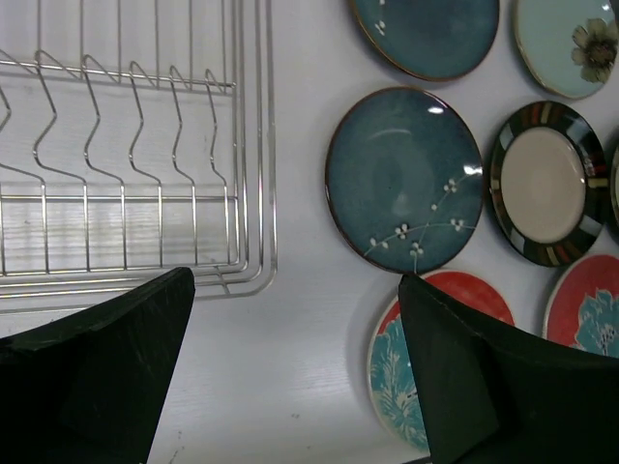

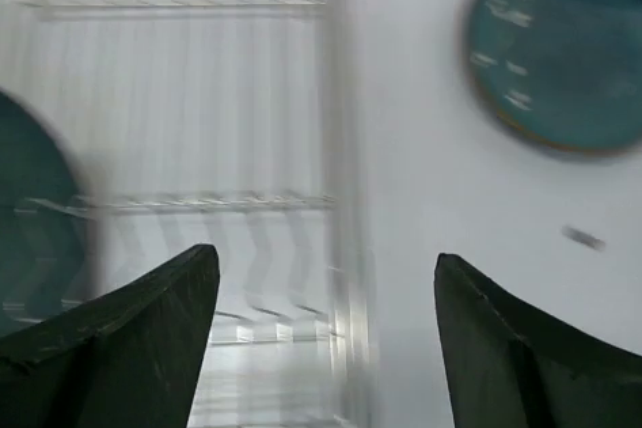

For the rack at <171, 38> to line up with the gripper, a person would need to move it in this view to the right.
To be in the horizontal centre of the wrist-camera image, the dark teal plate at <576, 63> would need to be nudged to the left.
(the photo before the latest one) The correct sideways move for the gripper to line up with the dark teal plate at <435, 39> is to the right.
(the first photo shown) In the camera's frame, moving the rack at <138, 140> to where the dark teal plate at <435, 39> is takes 314 mm to the right, 148 mm up and 100 mm forward.
